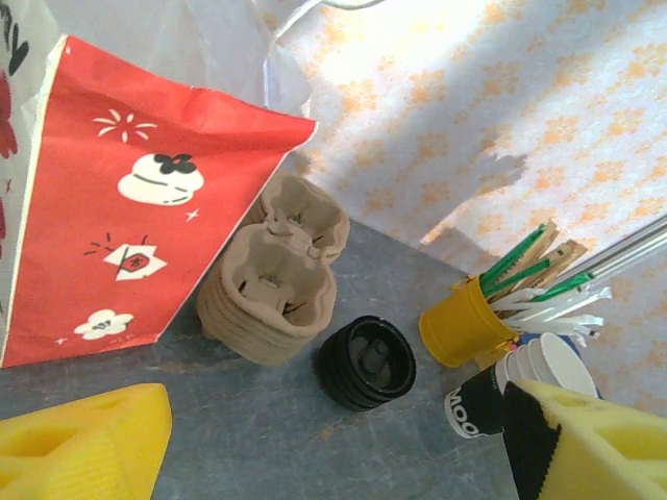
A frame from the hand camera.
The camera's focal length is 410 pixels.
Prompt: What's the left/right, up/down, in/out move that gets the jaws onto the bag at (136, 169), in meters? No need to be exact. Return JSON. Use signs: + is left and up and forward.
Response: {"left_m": 0.09, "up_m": 0.02, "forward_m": 0.12}

